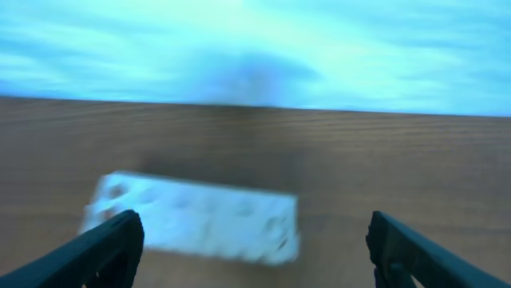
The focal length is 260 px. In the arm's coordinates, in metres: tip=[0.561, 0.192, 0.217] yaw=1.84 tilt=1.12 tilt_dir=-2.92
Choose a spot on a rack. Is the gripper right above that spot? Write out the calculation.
Rack: pixel (196, 218)
Spot straight below the gripper: (249, 269)
Gap right in the image ≈ -0.053 m
Gap up in the image ≈ 0.036 m
Image right, in the arm's axes = (cos(yaw), sin(yaw)) = (cos(1.84), sin(1.84)) = (-0.266, 0.964)
Image up, in the arm's axes = (-sin(yaw), cos(yaw)) = (-0.964, -0.266)
Move = gap right × image right + gap up × image up = -0.053 × (-0.266, 0.964) + 0.036 × (-0.964, -0.266) = (-0.021, -0.061) m
Target = tip + move = (0.561, 0.192) + (-0.021, -0.061) = (0.540, 0.131) m
Length of the move = √((-0.021)² + (-0.061)²) = 0.065 m
Lined up (within 0.02 m)? 0.065 ≥ 0.02, so no
